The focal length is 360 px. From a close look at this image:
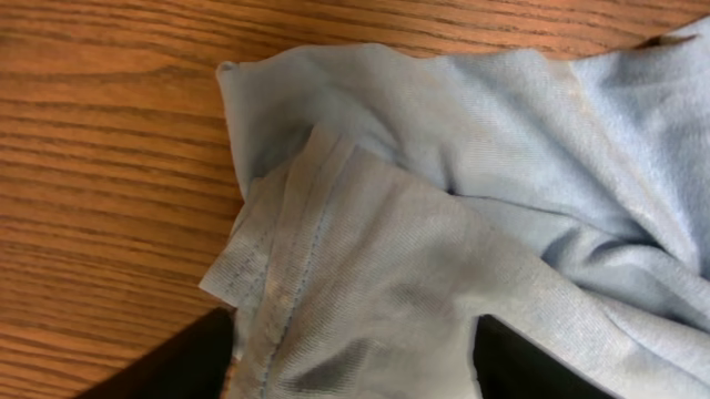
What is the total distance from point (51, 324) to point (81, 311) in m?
0.016

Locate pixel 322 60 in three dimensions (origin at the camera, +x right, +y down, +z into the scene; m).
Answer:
(-0.012, -0.048, 0.123)

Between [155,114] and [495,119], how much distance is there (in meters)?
0.126

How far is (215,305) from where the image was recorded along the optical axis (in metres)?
0.152

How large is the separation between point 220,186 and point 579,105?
0.135 metres

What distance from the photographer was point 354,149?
0.394 ft

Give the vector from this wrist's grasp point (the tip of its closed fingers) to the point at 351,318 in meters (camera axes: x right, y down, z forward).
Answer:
(-0.001, 0.006, 0.026)

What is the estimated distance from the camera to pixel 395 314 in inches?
4.95

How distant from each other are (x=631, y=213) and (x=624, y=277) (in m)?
0.024

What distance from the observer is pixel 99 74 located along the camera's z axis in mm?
134

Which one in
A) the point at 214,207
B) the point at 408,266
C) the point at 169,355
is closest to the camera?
the point at 169,355

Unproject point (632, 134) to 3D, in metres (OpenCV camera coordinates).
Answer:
(0.098, -0.023, 0.126)

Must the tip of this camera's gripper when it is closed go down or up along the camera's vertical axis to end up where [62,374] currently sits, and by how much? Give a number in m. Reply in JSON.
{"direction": "down", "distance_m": 0.046}

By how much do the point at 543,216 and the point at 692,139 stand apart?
56mm

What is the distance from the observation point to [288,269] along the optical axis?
11.9 cm

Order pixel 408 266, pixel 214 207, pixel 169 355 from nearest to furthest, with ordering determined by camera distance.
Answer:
pixel 169 355, pixel 408 266, pixel 214 207

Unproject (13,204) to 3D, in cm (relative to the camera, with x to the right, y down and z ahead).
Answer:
(-14.2, 0.2, 14.7)

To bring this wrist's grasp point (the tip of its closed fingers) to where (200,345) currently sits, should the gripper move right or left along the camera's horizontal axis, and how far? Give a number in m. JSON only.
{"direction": "left", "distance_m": 0.032}

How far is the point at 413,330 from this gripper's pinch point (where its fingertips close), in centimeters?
4.1

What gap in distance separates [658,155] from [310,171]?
123mm

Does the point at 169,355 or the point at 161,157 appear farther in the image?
the point at 161,157

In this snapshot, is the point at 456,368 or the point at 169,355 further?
the point at 456,368

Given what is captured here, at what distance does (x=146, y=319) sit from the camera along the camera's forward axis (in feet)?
0.509

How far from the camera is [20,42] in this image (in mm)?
133

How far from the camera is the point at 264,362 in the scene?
4.87 inches

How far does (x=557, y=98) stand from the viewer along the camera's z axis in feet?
0.411

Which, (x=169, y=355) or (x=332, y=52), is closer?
(x=169, y=355)
